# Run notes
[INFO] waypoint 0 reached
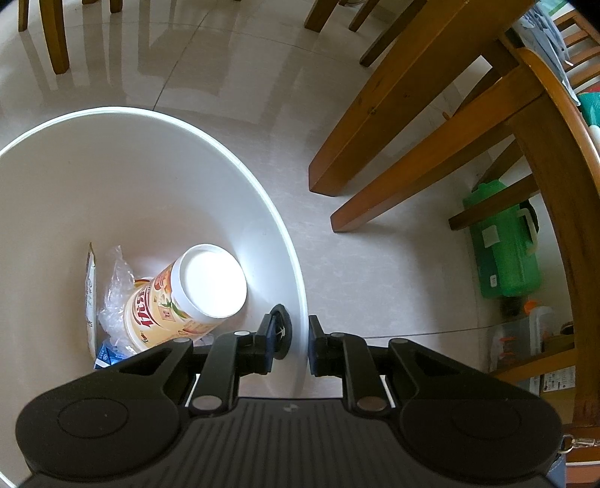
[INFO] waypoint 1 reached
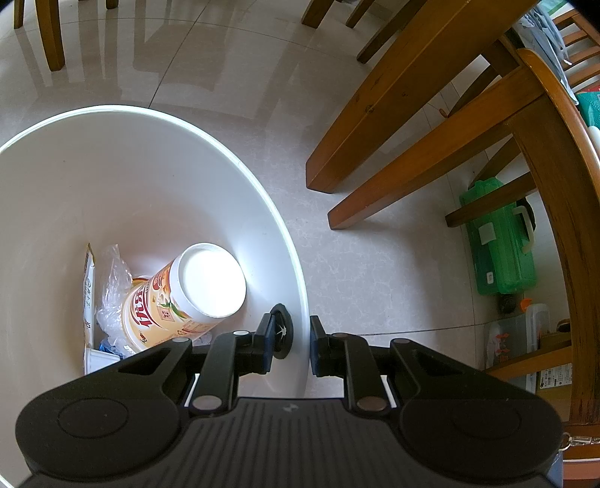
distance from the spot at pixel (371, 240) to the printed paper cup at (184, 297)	42 centimetres.
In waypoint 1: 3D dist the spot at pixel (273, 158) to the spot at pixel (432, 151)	30 centimetres.
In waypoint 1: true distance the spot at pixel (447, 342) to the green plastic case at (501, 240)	31 centimetres.
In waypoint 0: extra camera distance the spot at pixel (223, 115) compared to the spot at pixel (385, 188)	14 centimetres.
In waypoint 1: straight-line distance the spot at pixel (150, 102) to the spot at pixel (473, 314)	90 centimetres.
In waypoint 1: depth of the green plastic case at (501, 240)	58 centimetres.
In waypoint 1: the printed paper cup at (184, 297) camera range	16 centimetres.
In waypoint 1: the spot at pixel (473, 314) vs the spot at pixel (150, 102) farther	The spot at pixel (473, 314).
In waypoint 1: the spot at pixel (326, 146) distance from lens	42 centimetres.
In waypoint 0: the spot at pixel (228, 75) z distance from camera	53 centimetres.
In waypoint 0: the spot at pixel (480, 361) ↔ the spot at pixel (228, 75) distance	94 centimetres.
